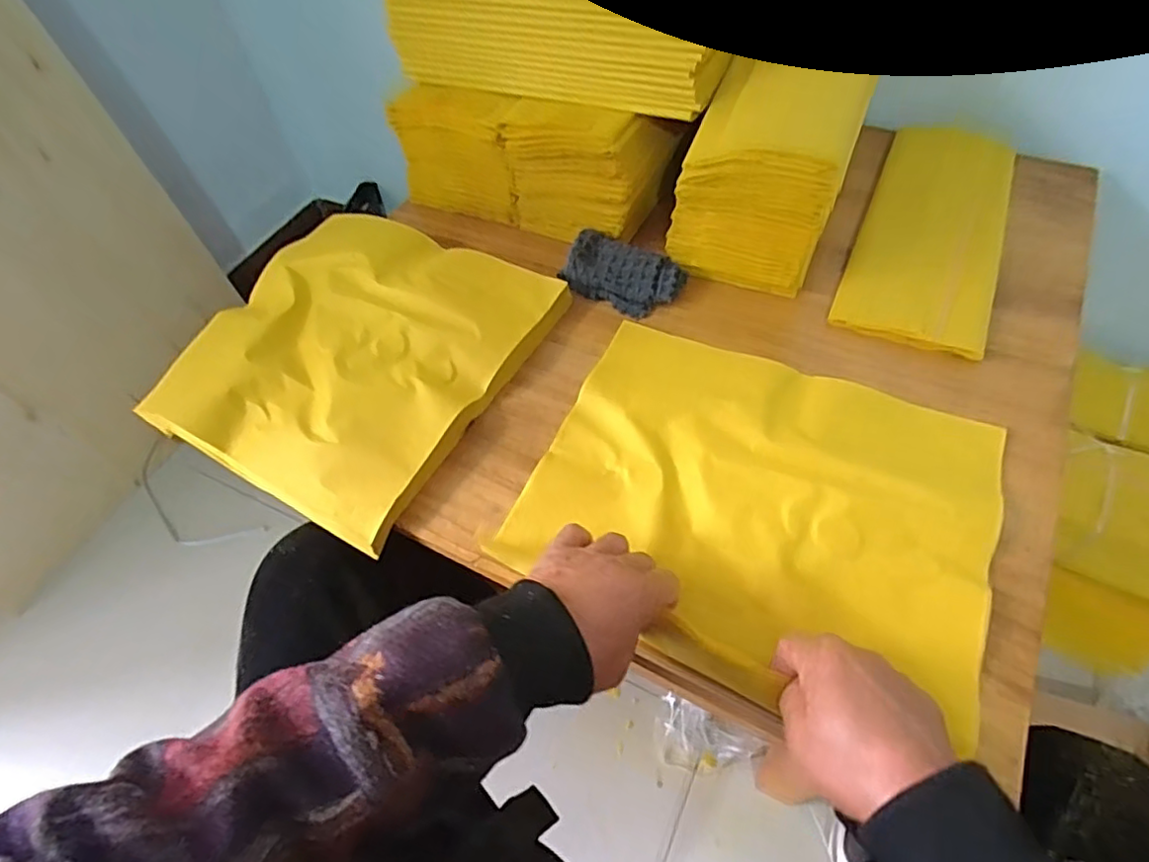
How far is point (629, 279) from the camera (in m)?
0.579
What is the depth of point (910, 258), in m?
0.588
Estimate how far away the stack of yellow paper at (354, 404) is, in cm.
55.5
